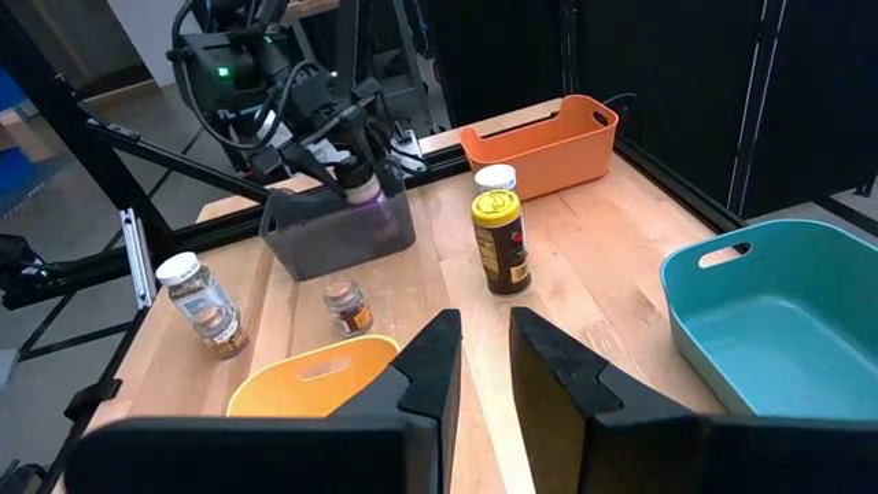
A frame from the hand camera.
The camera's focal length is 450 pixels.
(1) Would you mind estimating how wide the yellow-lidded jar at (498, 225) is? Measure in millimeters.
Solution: About 45 mm across.
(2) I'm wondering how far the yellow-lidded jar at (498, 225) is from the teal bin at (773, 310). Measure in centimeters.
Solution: roughly 25.1 cm
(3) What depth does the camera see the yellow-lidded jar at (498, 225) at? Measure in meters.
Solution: About 0.429 m from the camera.
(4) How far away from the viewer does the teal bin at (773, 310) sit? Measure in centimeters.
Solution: It's roughly 38.4 cm from the lens.
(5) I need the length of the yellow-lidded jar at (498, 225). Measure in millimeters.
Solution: It's about 112 mm long.
